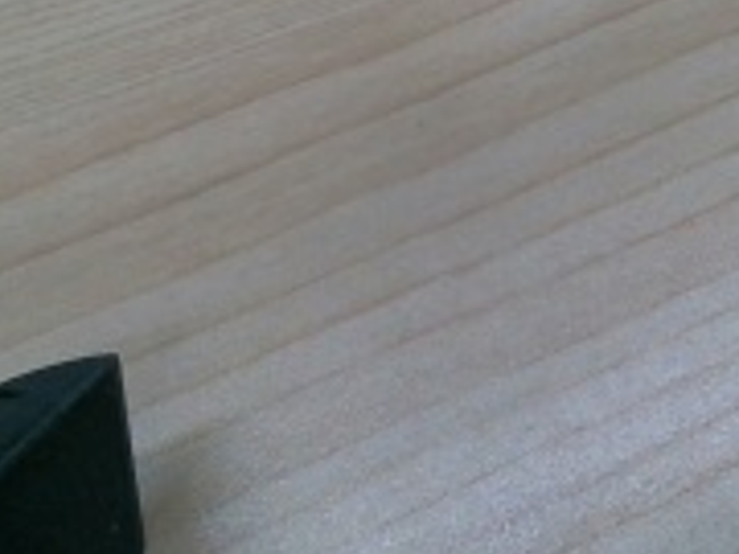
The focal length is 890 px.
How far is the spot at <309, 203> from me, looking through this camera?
approx. 0.126 m
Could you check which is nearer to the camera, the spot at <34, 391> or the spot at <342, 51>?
the spot at <34, 391>
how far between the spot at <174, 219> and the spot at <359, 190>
approx. 0.026 m
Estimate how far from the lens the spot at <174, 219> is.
approx. 0.126 m
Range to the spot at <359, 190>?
approx. 0.126 m
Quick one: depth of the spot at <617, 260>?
approx. 0.118 m
